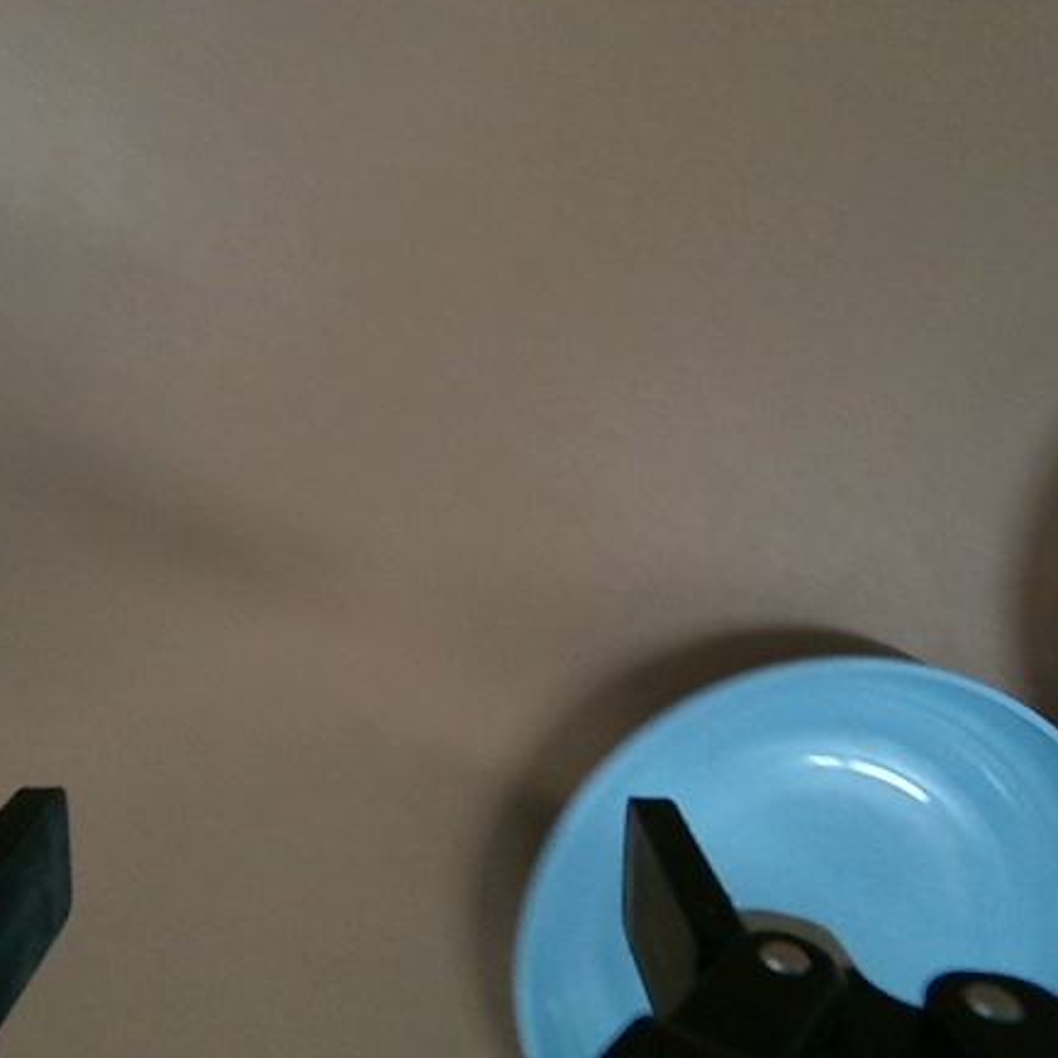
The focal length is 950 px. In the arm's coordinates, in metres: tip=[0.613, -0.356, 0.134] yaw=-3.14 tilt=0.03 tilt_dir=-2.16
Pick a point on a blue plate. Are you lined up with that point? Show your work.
Blue plate: at (891, 803)
Where the gripper would land: (368, 652)
Error right in the picture ≈ 0.167 m
Error up in the picture ≈ -0.051 m
Picture right, in the arm's axes = (cos(yaw), sin(yaw)) = (cos(-3.14), sin(-3.14)) = (-1.000, -0.002)
Picture up, in the arm's axes = (-sin(yaw), cos(yaw)) = (0.002, -1.000)
Move = error right × picture right + error up × picture up = 0.167 × (-1.000, -0.002) + (-0.051) × (0.002, -1.000) = (-0.167, 0.051) m
Goal = tip + move = (0.613, -0.356) + (-0.167, 0.051) = (0.446, -0.305) m
Distance to move = √((-0.167)² + 0.051²) = 0.175 m
Lined up (within 0.02 m)? 0.175 ≥ 0.02, so no
